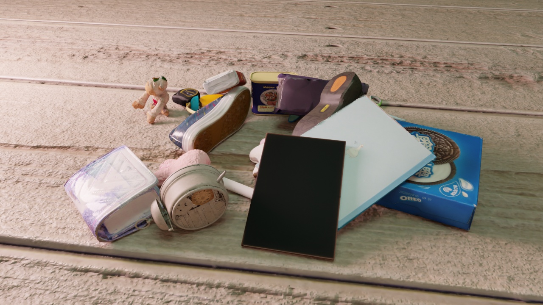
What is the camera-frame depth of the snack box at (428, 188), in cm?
73.1
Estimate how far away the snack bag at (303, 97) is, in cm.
87.3
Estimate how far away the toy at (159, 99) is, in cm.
91.9
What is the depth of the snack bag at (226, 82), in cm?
94.5
